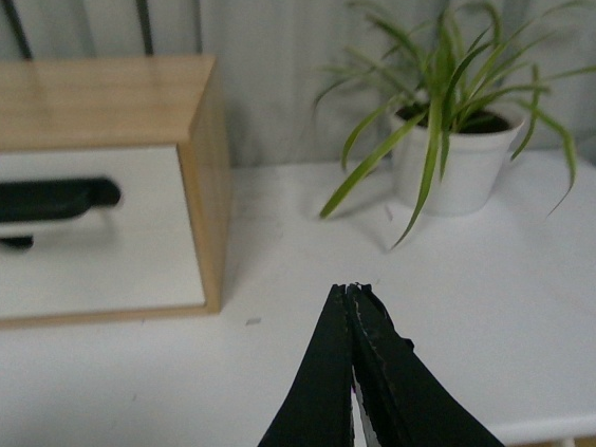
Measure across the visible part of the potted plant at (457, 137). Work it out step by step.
Physical size ≈ 28.6 cm
Endpoints: (457, 8), (457, 212)
Apparent size = 212 - 8 = 204 px
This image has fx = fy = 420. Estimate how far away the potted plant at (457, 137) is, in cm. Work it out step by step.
Depth = focal length × physical size / apparent size = 420 × 28.6 / 204 = 58.9 cm
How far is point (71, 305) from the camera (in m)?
0.419
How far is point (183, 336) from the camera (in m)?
0.418
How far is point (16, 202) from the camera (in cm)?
32.1
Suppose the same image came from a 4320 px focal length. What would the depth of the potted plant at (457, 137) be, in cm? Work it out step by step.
Depth = focal length × physical size / apparent size = 4320 × 28.6 / 204 = 605.6 cm
